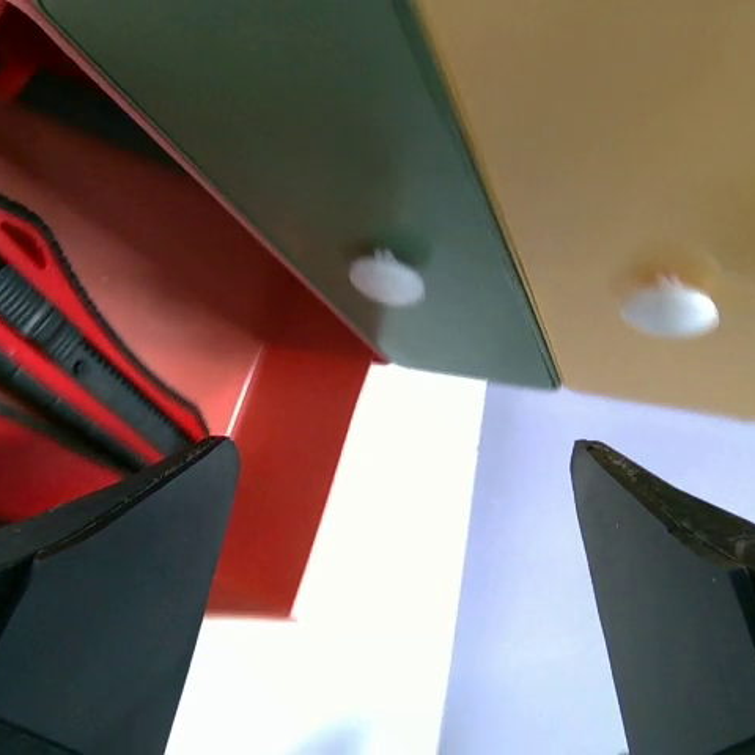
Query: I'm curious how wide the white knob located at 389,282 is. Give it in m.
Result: 0.021 meters
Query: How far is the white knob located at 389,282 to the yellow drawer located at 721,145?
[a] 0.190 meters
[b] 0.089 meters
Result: [b]
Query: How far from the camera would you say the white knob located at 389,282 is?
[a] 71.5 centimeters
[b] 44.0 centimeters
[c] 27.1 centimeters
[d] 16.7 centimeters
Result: [d]
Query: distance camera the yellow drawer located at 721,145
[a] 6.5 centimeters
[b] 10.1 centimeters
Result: [b]
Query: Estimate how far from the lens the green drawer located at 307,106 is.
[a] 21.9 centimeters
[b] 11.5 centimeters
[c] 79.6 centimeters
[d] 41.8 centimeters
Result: [b]
